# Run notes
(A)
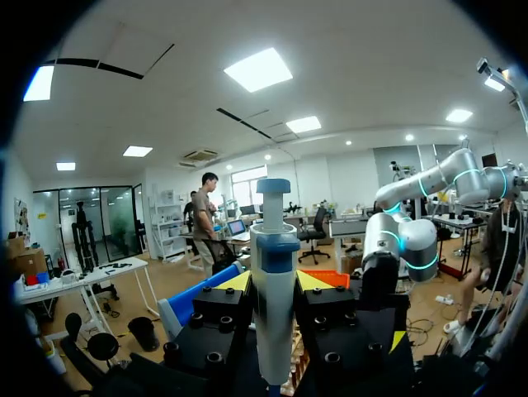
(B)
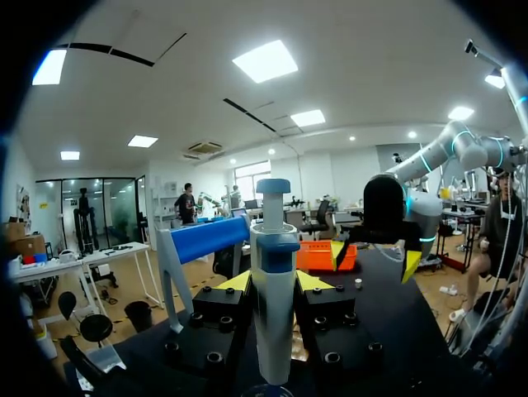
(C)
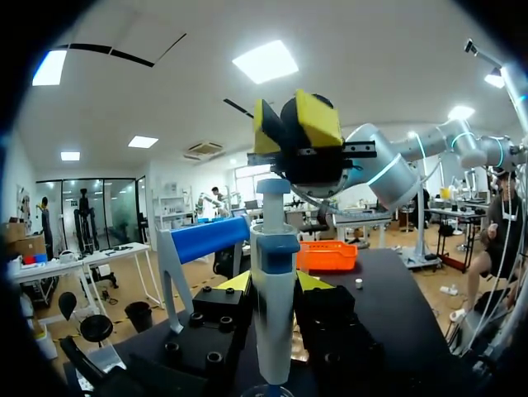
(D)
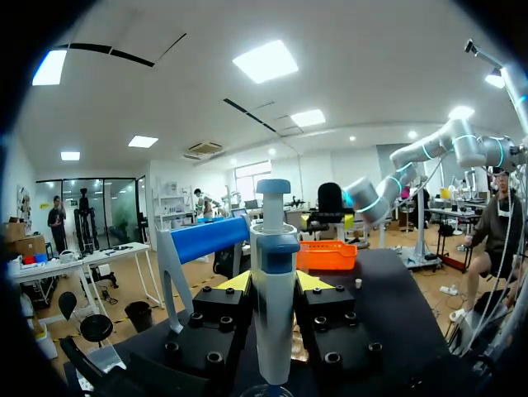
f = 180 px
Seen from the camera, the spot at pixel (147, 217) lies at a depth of 4.12m.
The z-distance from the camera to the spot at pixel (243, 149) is 4.58m.
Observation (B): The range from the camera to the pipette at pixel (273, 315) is 0.09m.
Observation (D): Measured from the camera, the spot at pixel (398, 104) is 2.21m away.
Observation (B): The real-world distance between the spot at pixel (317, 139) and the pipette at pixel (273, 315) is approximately 4.67m.
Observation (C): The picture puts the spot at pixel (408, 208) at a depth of 3.54m.
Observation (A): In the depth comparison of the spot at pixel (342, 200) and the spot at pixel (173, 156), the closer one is the spot at pixel (173, 156).
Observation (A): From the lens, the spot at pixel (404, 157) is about 4.28m away.
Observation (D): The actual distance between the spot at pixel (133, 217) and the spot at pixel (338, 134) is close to 6.64m.
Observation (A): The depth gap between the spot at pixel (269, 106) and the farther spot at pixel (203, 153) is 1.60m.
